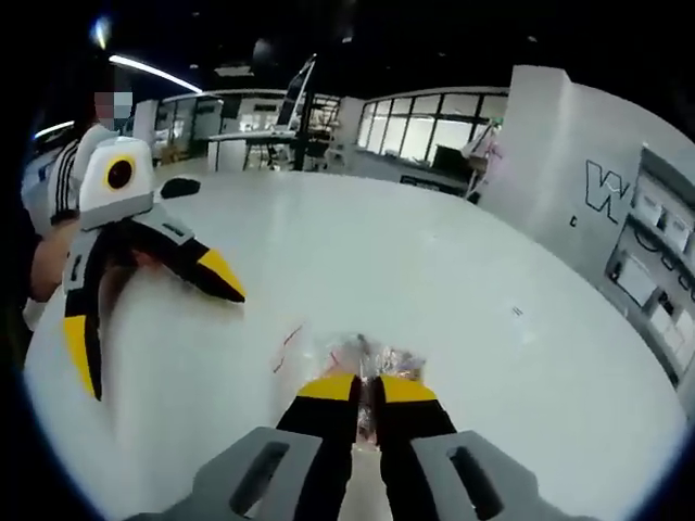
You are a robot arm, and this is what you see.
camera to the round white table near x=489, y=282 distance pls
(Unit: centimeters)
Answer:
I'd estimate 32.2 centimeters.
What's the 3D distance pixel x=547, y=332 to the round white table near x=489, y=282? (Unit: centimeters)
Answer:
Roughly 12.6 centimeters.
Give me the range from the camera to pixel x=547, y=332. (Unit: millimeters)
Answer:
Around 234 millimeters.
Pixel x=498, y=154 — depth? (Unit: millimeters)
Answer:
Its depth is about 1988 millimeters.
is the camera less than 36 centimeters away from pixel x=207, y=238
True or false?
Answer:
True
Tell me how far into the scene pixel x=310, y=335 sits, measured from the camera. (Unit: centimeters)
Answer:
Around 17.4 centimeters.
